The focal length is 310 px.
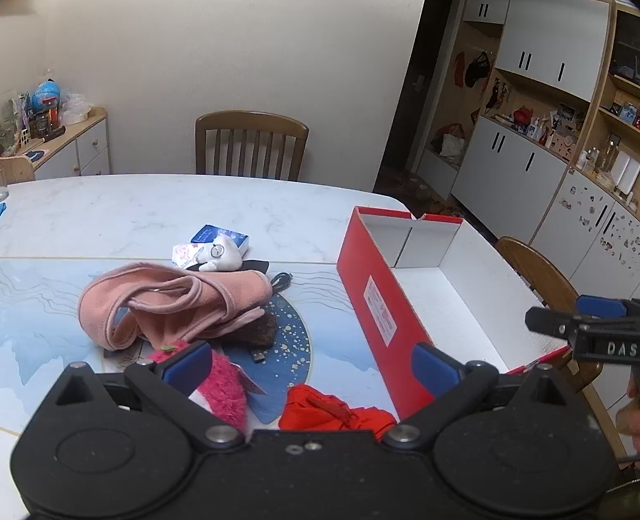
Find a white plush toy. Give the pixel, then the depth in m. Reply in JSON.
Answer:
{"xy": [220, 253], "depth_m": 0.367}

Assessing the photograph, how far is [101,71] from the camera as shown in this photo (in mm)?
830

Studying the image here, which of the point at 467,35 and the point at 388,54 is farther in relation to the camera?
the point at 467,35

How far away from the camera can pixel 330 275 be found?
0.451 m

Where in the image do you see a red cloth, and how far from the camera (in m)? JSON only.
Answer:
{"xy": [333, 411], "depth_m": 0.221}

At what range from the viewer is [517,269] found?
0.679 m

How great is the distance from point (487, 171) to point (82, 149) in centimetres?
252.8

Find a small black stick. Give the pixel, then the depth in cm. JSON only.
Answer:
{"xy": [258, 356], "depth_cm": 30.9}

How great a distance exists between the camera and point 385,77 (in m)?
1.155

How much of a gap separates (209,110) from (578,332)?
4.280 feet

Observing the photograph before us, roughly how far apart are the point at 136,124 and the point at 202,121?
0.323 meters

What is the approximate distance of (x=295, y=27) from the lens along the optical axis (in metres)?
0.951

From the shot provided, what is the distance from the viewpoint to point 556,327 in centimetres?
16.4

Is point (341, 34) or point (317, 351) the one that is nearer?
point (317, 351)

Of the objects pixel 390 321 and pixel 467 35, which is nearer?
pixel 390 321

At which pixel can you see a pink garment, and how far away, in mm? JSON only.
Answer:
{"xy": [171, 305], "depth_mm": 248}

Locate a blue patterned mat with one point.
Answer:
[38,322]

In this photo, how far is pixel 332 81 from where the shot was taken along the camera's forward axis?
1.130 meters

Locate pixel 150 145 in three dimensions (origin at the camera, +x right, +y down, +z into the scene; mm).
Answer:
(-716, -495, 1111)

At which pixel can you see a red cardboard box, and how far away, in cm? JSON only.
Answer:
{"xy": [364, 276], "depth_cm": 36.5}

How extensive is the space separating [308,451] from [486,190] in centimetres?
254.3

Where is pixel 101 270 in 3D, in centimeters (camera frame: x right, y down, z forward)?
(-30.9, 1.1, 35.8)

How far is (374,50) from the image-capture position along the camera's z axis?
3.499ft
